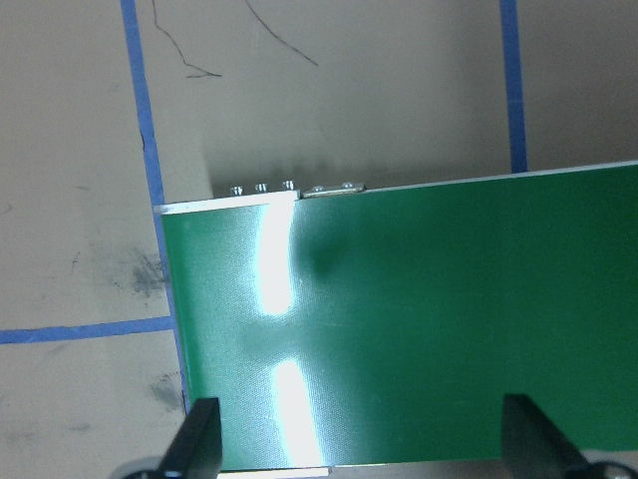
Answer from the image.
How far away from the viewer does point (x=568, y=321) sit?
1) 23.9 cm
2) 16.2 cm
1) 23.9 cm
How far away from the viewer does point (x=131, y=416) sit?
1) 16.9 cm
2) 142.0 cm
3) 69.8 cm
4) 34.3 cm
4) 34.3 cm
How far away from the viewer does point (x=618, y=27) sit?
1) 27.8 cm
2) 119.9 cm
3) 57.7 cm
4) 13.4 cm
1) 27.8 cm
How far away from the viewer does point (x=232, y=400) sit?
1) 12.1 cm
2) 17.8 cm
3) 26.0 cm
3) 26.0 cm
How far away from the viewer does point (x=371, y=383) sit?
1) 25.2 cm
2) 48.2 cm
1) 25.2 cm
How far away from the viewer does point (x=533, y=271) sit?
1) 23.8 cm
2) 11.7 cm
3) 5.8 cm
1) 23.8 cm
